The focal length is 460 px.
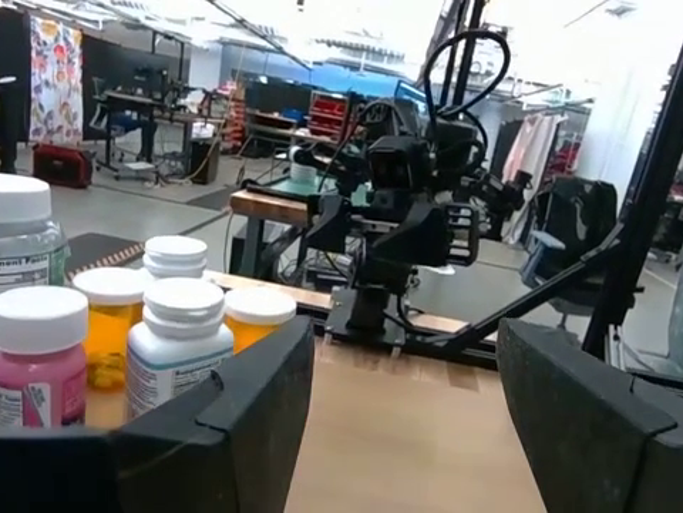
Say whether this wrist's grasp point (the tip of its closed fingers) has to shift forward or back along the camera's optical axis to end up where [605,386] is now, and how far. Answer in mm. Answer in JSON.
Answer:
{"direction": "back", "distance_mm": 40}

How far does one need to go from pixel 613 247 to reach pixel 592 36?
498.8cm

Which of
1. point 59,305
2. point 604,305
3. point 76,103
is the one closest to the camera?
point 59,305

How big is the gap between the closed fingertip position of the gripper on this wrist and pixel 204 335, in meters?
0.159

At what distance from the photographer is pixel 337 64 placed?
506.2 centimetres

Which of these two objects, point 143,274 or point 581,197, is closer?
point 143,274

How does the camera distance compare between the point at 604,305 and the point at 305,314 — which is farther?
the point at 305,314

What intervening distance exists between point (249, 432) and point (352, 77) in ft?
17.611

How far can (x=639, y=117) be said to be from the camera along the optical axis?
383.9 cm

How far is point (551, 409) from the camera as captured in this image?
3.11 inches

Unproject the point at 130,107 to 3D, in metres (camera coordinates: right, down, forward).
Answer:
(-2.231, -1.577, 5.031)

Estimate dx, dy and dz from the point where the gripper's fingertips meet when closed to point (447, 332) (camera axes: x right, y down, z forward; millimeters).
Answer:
(154, 103, 624)

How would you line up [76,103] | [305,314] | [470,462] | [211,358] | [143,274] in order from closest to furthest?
[211,358]
[470,462]
[143,274]
[305,314]
[76,103]

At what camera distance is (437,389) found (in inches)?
13.87

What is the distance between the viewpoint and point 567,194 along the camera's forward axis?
2.536 meters

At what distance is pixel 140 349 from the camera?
234mm

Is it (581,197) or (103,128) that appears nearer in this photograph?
(581,197)

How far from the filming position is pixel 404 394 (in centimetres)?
34.0

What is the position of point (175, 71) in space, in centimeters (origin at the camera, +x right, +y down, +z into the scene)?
(-178.3, -199.3, 510.3)

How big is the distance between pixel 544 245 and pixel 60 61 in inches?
187.78

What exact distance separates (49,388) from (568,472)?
0.745 ft

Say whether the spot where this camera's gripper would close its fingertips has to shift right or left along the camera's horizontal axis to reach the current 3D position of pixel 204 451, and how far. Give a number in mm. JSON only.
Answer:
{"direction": "left", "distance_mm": 33}

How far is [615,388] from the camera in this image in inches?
2.66

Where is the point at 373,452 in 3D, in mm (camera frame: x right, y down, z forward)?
(19, 117, 273)

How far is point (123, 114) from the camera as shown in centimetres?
508.9

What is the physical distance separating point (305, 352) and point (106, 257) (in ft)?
10.714

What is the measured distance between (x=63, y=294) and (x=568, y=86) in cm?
544.6
